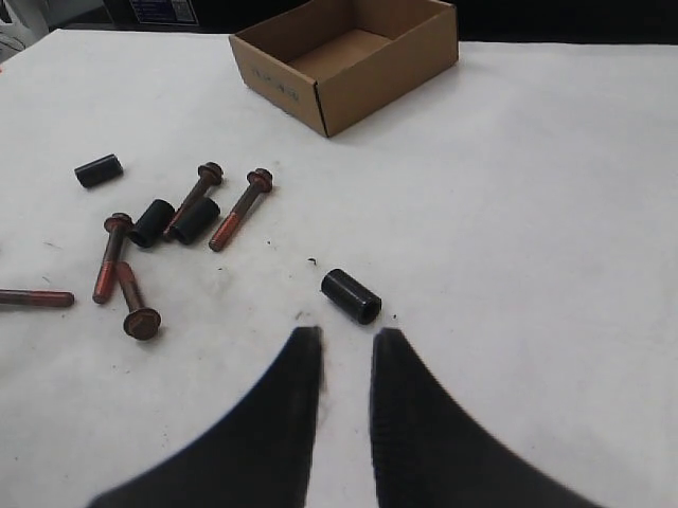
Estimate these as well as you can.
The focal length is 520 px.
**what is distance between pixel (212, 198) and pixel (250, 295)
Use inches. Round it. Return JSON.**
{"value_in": 4}

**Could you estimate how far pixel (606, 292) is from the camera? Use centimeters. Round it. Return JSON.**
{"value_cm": 27}

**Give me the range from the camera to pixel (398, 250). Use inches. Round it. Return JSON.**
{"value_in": 13}

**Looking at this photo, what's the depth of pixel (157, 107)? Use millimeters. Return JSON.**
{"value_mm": 528}

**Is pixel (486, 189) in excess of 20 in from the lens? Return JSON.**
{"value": false}

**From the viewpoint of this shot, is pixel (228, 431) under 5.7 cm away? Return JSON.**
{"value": false}

